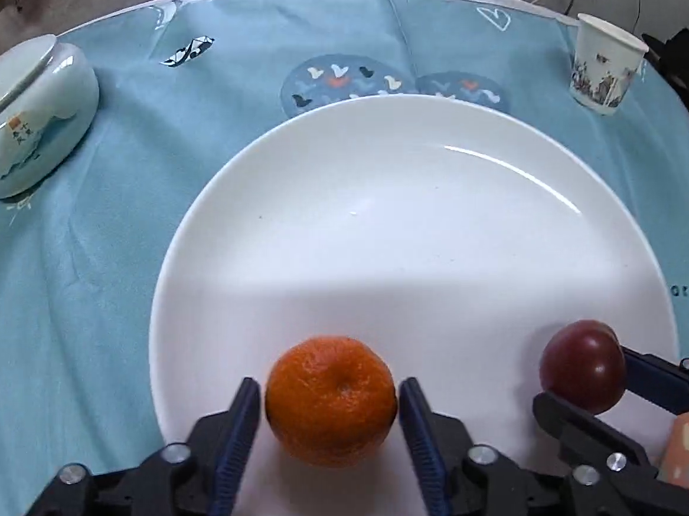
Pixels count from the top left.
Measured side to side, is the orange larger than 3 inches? nope
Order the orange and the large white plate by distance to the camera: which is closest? orange
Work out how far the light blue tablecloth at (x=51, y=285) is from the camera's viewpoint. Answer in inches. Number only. 6.4
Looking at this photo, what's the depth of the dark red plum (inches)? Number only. 4.3
